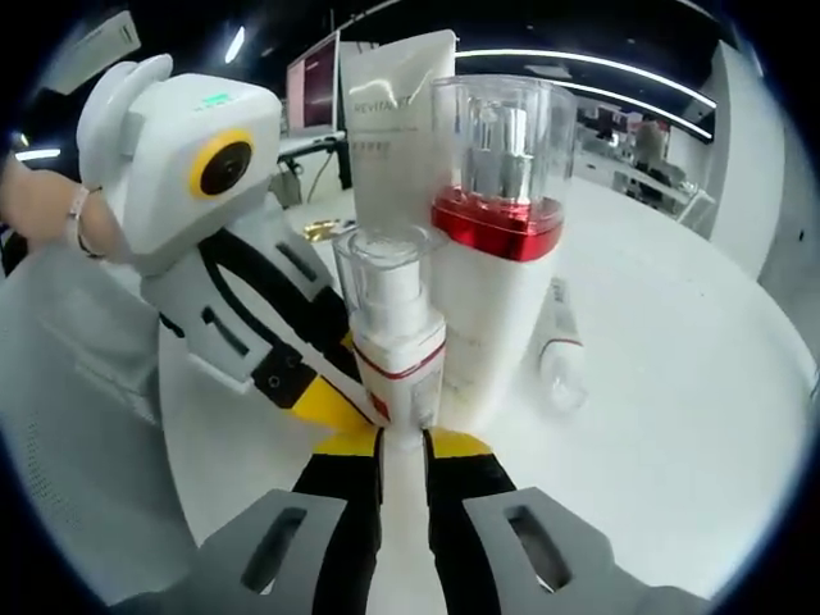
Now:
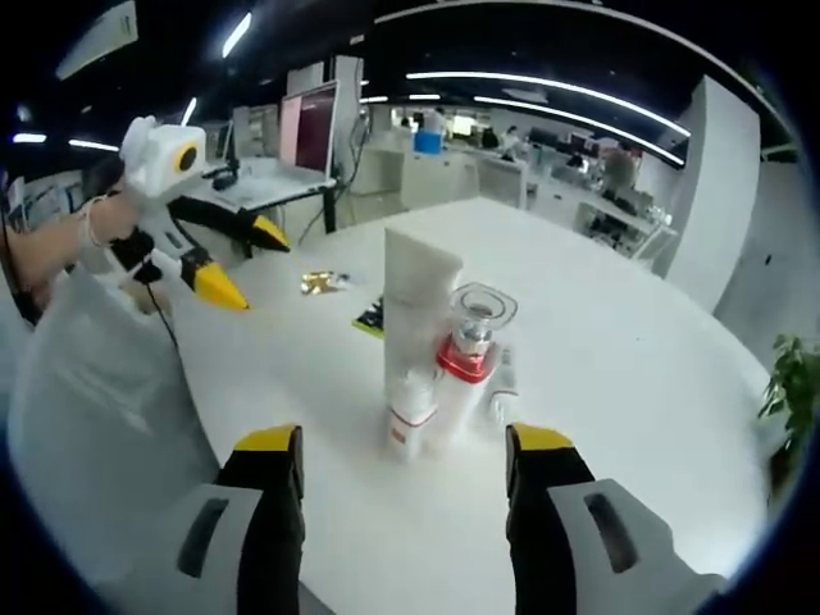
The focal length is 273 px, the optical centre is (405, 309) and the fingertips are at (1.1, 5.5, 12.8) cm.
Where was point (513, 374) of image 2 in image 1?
[570, 316]
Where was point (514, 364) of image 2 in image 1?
[569, 302]
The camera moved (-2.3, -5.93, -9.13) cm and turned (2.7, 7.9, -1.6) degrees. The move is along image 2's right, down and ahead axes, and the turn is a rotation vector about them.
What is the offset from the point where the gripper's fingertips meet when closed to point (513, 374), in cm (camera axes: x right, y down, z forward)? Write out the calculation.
Match in image 1: (570, 316)
Lens distortion: too large to triangulate
Depth ≈ 28.7 cm
Right of the camera ≈ 12.3 cm
Down from the camera ≈ 7.5 cm
Offset = (right, down, depth) - fingertips = (12.3, 7.5, 28.7) - (1.1, 5.5, 12.8) = (11.2, 2.0, 15.9) cm
Between the fingers? no
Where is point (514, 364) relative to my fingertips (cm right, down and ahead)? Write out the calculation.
Match in image 1: (569, 302)
Lens distortion: too large to triangulate
Depth ≈ 30.1 cm
Right of the camera ≈ 12.9 cm
Down from the camera ≈ 6.6 cm
Offset = (right, down, depth) - fingertips = (12.9, 6.6, 30.1) - (1.1, 5.5, 12.8) = (11.8, 1.1, 17.3) cm
Between the fingers? no
